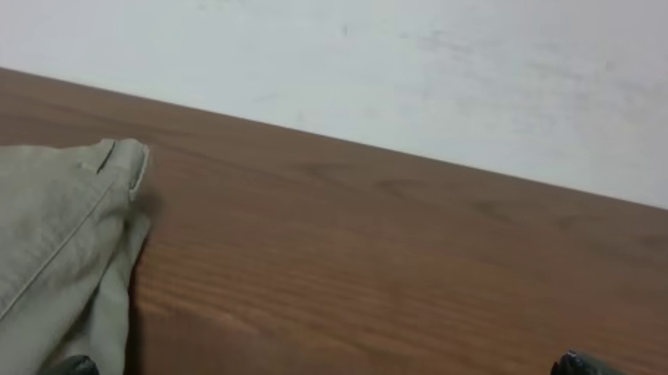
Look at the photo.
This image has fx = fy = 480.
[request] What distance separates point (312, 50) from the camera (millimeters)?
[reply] 577 millimetres
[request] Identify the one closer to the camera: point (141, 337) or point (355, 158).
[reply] point (141, 337)
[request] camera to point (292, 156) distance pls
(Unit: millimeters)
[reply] 556 millimetres
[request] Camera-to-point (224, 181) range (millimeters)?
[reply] 477 millimetres
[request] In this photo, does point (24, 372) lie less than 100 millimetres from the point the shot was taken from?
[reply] nope
